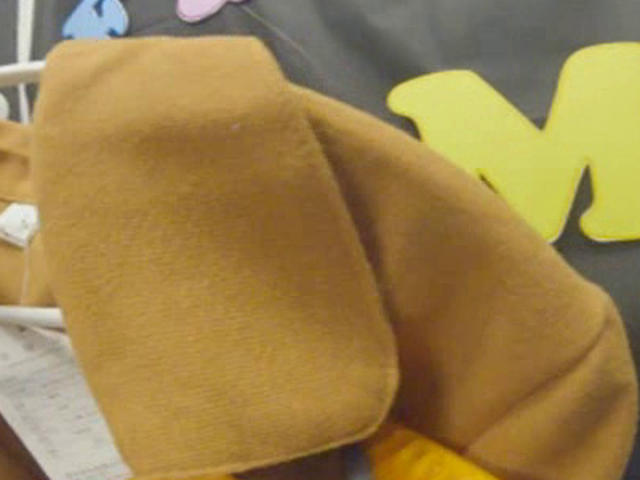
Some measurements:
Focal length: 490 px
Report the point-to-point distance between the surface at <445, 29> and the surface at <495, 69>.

approximately 8.3 centimetres

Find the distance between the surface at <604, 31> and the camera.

approximately 40.7 centimetres

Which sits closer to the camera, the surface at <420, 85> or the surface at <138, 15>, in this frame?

the surface at <420, 85>

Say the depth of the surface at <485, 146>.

approximately 53.9 centimetres

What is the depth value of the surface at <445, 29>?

approximately 51.9 centimetres

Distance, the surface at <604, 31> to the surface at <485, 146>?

approximately 22.7 centimetres

